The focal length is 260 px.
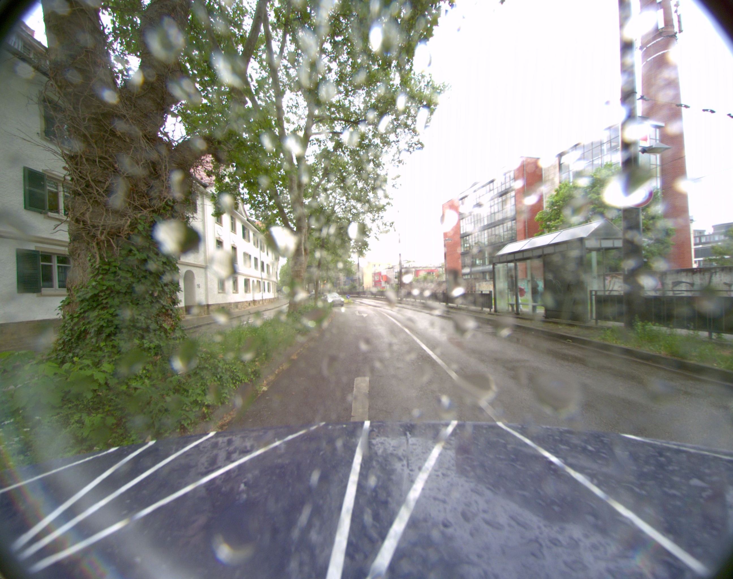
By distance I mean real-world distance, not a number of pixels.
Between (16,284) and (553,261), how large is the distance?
18.2m

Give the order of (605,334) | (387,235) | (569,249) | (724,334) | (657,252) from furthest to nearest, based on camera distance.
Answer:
(657,252) > (387,235) > (569,249) > (605,334) > (724,334)

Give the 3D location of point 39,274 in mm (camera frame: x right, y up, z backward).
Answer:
(-11940, 650, -9358)

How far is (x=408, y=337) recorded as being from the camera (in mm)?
8812

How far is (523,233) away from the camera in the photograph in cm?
3320

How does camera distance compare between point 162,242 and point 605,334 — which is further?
point 605,334

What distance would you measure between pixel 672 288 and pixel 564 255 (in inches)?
379

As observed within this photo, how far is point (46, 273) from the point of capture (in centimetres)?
1015

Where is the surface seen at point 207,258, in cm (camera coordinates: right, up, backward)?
(-1249, 263, -2002)

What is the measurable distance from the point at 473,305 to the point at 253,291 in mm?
27266

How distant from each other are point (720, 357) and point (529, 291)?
5126 mm

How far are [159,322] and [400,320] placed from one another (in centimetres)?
1074

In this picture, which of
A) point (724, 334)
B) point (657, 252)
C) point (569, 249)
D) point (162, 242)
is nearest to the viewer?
point (162, 242)

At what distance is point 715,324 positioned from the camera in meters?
5.15

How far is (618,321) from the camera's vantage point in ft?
22.0

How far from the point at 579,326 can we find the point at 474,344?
3.52 metres

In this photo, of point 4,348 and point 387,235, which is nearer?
point 4,348

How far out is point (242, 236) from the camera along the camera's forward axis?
28.2 m

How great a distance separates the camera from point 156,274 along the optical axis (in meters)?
3.28

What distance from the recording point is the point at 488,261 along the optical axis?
39.9 meters

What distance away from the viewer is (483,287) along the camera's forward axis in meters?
28.7

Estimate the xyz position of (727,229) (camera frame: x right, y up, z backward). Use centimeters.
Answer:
(4504, 779, -3226)

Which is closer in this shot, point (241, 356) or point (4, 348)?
point (241, 356)
